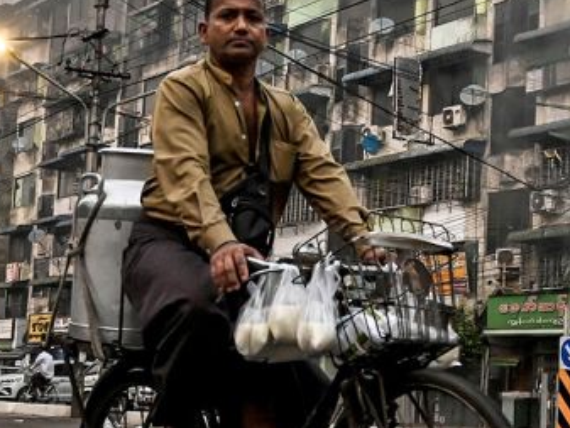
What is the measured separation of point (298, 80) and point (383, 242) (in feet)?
137

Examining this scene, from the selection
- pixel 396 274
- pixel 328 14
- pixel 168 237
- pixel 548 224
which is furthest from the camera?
pixel 328 14

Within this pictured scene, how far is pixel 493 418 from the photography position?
2.43 m

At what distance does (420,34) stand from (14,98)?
30.0m

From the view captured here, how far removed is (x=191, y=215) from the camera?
3.13 meters

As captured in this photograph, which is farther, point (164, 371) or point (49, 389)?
point (49, 389)

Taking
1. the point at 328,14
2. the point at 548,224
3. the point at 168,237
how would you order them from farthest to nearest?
1. the point at 328,14
2. the point at 548,224
3. the point at 168,237

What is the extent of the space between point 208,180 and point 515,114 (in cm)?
3276

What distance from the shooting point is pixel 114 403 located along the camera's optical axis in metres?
3.91

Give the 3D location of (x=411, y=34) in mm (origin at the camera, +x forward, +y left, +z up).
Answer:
(39170, -4337, 6111)

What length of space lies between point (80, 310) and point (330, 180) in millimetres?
1027

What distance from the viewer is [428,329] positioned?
2.71 meters

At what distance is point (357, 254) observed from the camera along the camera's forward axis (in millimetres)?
3094

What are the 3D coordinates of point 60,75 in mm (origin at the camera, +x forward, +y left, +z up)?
(60533, 11094, 6920)

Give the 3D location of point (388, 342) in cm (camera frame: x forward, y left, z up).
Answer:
(265, -24, -30)

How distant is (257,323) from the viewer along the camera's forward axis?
2.85 metres

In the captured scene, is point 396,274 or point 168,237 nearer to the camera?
point 396,274

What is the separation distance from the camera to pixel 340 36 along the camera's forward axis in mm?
42142

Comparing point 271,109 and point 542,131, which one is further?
point 542,131

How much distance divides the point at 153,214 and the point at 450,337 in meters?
1.03

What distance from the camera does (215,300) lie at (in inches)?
123

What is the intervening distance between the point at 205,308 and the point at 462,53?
34.5m

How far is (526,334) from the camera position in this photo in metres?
33.7
